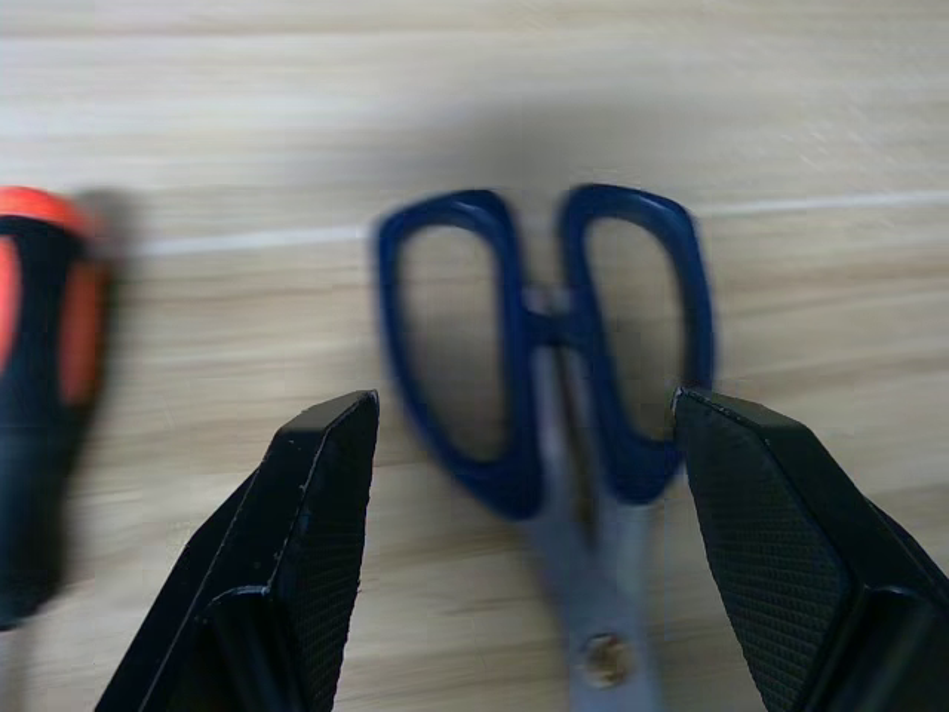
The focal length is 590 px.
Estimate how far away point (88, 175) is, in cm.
15.6
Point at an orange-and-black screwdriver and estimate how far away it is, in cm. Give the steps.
Pixel: (37, 416)
Edge pixels: (57, 195), (57, 592)
Span in the image = 592 − 195 = 397 px
True span ≈ 8.9 cm
Depth = focal length × true span / span in the image = 590 × 8.9 / 397 = 13.2 cm
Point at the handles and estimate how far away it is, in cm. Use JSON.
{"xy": [540, 349], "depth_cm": 14.5}
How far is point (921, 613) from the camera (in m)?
0.056
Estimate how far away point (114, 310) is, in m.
0.145
